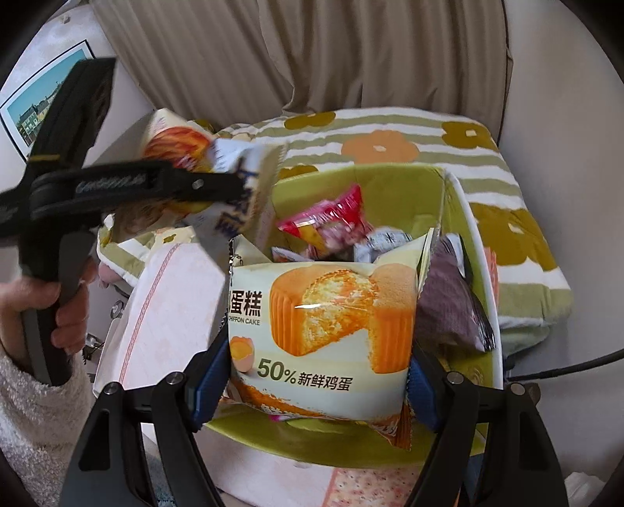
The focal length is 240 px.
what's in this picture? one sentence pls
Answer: A gripper holds a packaged cake over a yellow-green bin of snack packets, while a hand at the left works another black gripper holding a second snack packet.
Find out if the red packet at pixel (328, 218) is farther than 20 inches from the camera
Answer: No
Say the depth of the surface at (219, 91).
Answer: 44.3 inches
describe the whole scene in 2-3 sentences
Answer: Two black grippers are handling packaged snacks around a yellow-green bin, with the nearer one holding a cake packet and the other, held by a person in a fuzzy light sleeve, holding another packet. More wrapped snacks sit inside the bin. Behind it are striped, flower-patterned fabric, a beige curtain and a framed picture on the wall.
